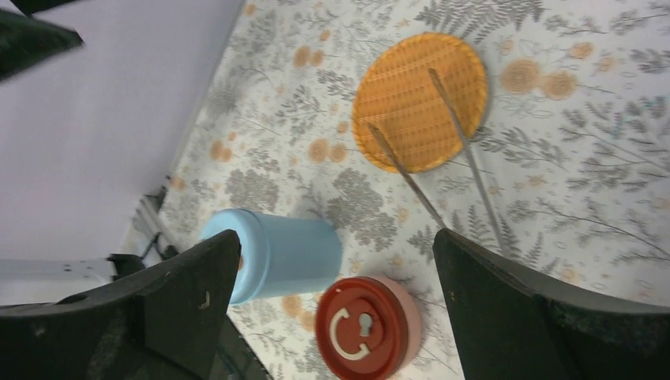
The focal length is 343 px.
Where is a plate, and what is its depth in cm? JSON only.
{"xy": [411, 95], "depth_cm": 44.1}
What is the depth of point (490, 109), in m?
0.386
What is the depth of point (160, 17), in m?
0.718
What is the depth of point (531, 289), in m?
0.081
